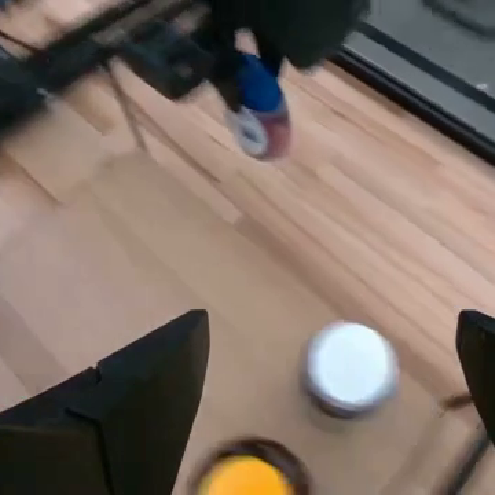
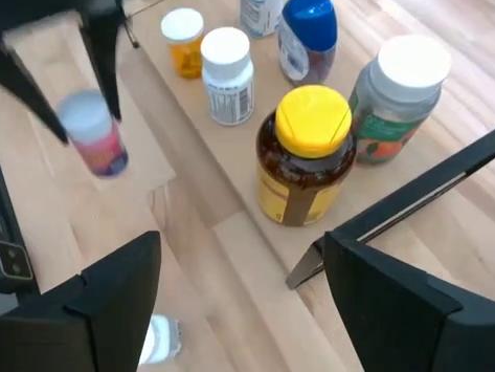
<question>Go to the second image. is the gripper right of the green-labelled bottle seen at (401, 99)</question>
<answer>No</answer>
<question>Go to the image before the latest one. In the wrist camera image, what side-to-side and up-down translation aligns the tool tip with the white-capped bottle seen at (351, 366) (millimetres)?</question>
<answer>Right: 22 mm / down: 103 mm</answer>
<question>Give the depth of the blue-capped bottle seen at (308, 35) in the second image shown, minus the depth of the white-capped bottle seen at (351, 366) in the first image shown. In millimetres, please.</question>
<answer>44 mm</answer>
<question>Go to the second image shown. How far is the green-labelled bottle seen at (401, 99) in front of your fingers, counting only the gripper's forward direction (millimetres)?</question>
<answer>~162 mm</answer>
